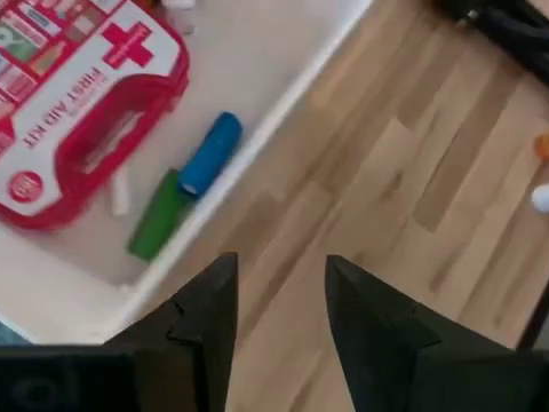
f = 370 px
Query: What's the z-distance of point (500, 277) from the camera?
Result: 52.5 cm
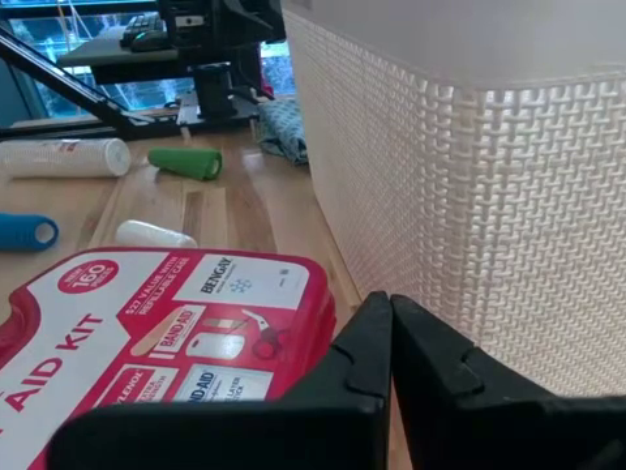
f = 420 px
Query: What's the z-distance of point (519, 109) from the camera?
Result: 11.9 cm
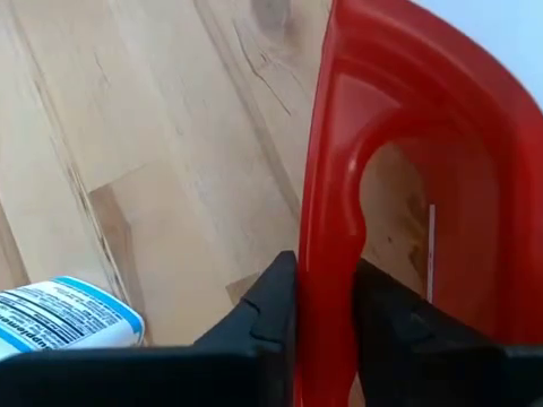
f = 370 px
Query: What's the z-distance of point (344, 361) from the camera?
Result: 8.3 cm
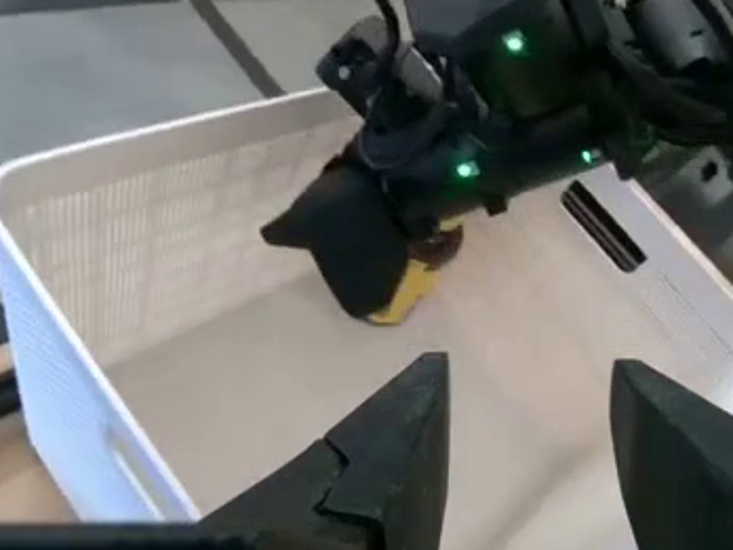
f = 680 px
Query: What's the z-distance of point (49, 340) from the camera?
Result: 28.2 cm
